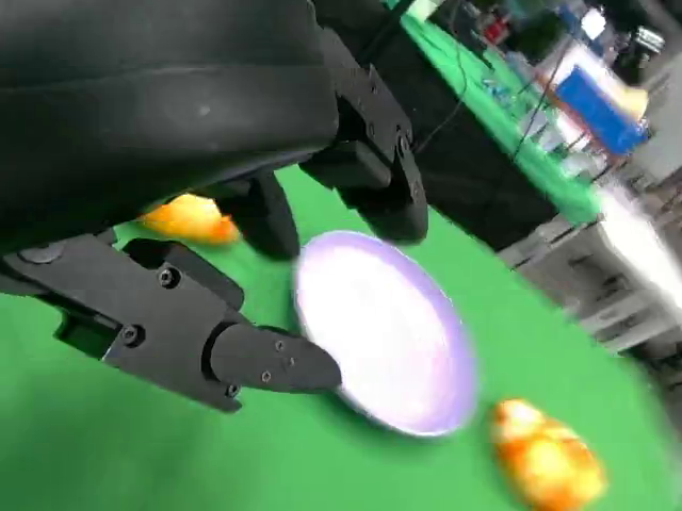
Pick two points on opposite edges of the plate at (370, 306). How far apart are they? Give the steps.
Physical size ≈ 19.3 cm
Edges: (329, 232), (444, 433)
Size in pixels = √((444 − 329)² + (433 − 232)²) = 232 px
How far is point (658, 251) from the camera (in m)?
1.350
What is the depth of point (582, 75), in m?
0.972
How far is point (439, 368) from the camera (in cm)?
39.3
